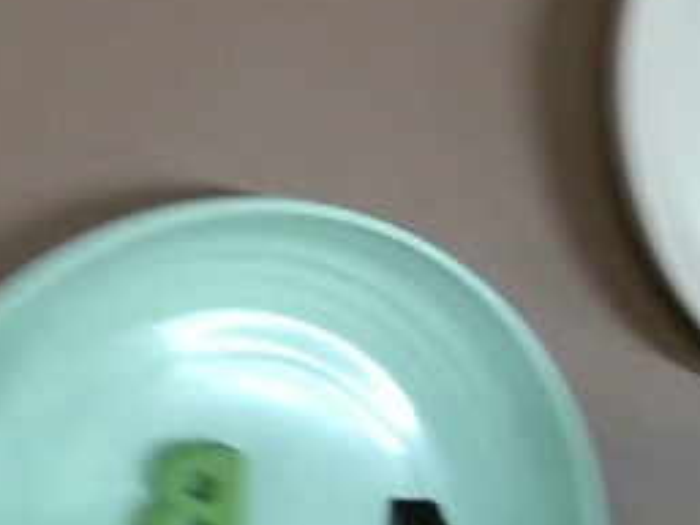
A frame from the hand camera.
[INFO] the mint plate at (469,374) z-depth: 29.3 centimeters.
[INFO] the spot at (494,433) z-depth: 29.8 centimeters.
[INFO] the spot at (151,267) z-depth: 25.1 centimeters.
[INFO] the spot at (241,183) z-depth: 27.8 centimeters.
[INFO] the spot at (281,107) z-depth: 28.2 centimeters.
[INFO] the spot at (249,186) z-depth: 27.9 centimeters.
